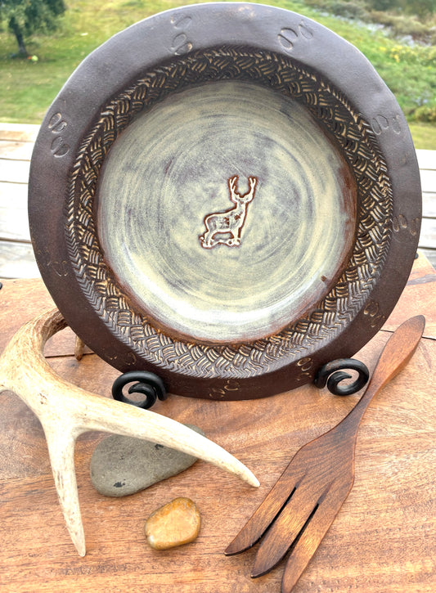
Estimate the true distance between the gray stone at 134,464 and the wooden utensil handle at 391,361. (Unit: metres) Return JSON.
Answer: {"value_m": 0.210}
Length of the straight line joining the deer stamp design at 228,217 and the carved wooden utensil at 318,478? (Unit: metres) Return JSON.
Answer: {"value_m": 0.189}
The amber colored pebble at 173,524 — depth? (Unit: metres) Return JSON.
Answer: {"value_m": 0.523}
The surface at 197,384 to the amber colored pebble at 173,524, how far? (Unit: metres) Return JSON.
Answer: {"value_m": 0.100}
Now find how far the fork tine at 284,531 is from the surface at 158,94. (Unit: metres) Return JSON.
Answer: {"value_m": 0.294}
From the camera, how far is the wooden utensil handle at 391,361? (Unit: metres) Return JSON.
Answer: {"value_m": 0.609}
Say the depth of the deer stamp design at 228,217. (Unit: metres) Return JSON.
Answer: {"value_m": 0.551}
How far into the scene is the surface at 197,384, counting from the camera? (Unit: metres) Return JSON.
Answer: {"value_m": 0.567}
